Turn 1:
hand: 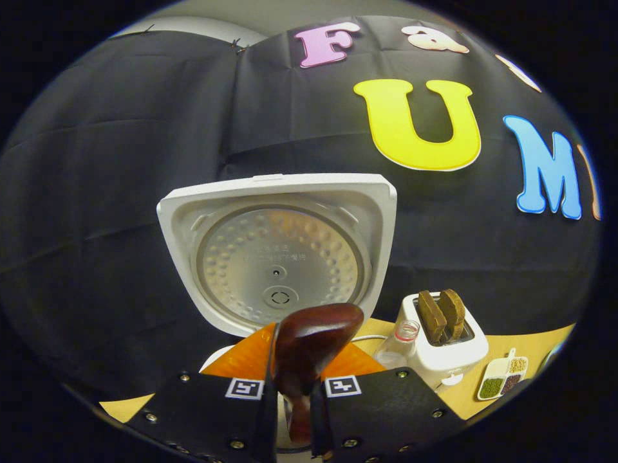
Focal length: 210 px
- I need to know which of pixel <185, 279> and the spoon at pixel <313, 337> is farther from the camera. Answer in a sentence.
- Measured from the camera, the farther of pixel <185, 279> and the spoon at pixel <313, 337> is pixel <185, 279>.
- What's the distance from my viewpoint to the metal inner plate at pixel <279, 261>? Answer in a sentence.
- The metal inner plate at pixel <279, 261> is at a depth of 7.9 inches.
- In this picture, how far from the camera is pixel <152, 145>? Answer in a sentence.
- The distance between the lens and pixel <152, 145> is 22.2 inches.
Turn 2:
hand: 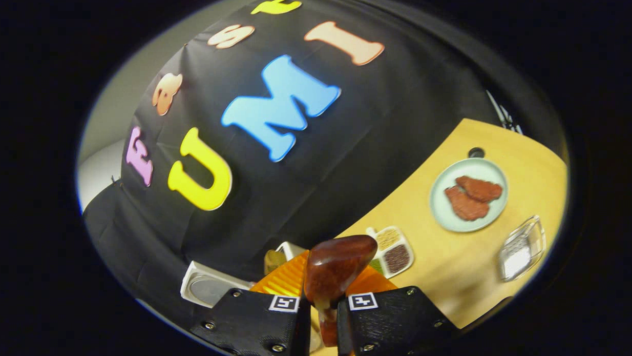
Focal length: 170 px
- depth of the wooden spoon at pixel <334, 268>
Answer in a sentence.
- The camera is separated from the wooden spoon at pixel <334, 268> by 2.3 inches.
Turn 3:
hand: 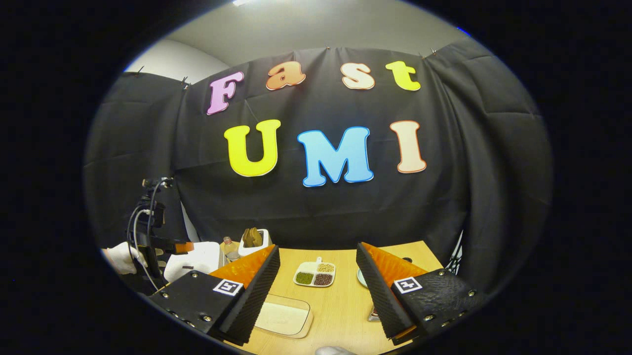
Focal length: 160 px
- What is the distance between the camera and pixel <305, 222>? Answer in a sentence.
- Relative to the camera, pixel <305, 222> sits at a depth of 31.2 inches.
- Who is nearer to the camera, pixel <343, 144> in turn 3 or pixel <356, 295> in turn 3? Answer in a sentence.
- From the camera's viewpoint, the closer of pixel <343, 144> in turn 3 and pixel <356, 295> in turn 3 is pixel <356, 295> in turn 3.
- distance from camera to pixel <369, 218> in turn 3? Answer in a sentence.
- Relative to the camera, pixel <369, 218> in turn 3 sits at a depth of 30.0 inches.
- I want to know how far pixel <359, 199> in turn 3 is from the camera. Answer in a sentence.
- The z-distance from the camera to pixel <359, 199> in turn 3 is 29.8 inches.
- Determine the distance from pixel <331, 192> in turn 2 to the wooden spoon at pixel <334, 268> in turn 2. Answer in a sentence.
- As the crow flies, pixel <331, 192> in turn 2 to the wooden spoon at pixel <334, 268> in turn 2 is 21.0 inches.
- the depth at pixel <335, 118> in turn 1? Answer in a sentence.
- Looking through the camera, pixel <335, 118> in turn 1 is about 19.6 inches away.
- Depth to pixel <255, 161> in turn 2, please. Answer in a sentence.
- The estimated depth of pixel <255, 161> in turn 2 from the camera is 21.7 inches.
